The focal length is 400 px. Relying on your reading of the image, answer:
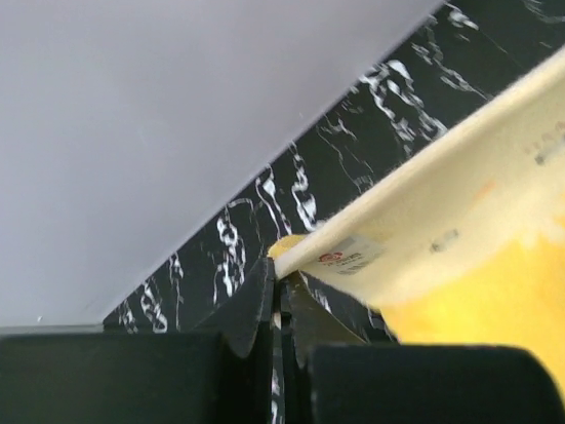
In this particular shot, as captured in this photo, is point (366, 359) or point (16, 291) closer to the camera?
point (366, 359)

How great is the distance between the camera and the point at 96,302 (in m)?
0.549

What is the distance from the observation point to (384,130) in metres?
0.375

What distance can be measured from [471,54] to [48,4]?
0.318 m

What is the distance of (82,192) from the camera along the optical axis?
37.9 centimetres

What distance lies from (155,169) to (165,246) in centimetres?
14.4

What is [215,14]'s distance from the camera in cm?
29.5

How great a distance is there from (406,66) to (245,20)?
15.9 cm

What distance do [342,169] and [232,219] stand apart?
149 mm

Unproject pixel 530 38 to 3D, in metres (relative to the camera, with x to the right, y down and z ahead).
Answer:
(0.195, -0.136, 0.314)

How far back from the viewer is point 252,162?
0.445m

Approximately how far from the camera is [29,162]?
0.330 metres

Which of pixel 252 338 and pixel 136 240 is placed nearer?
pixel 252 338

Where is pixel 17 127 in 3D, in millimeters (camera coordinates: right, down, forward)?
(-200, -63, 301)

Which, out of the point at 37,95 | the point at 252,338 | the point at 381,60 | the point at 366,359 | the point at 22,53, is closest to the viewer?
the point at 366,359

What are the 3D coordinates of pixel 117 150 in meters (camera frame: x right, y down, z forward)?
(-0.147, -0.055, 0.357)

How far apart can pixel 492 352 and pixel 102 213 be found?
431mm

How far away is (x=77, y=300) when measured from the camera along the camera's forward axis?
52.3 cm

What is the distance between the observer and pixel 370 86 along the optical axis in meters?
0.394

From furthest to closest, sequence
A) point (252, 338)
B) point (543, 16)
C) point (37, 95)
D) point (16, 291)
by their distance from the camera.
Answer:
point (16, 291), point (543, 16), point (37, 95), point (252, 338)

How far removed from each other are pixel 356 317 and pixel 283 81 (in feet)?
0.734

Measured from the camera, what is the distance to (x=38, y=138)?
31.5 centimetres

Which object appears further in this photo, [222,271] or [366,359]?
[222,271]
